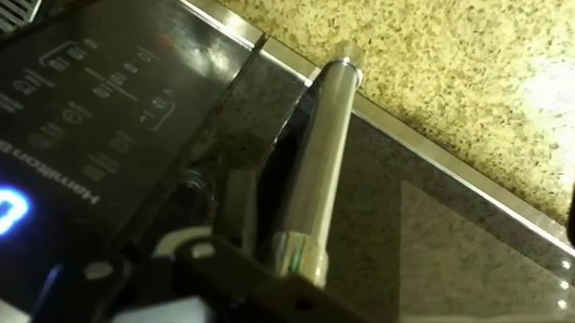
**Question:** Tell me which of the surface at (229, 213) and the surface at (442, 181) sits nearer to the lens.
**Answer:** the surface at (229, 213)

**Question:** Give the depth of the handle @ (320, 156) relative to the camera. Report lengths in millimetres.
**Answer:** 212 mm

**Question:** Say which is more distant from the camera: the surface at (432, 70) or the surface at (47, 184).
**Answer:** the surface at (432, 70)

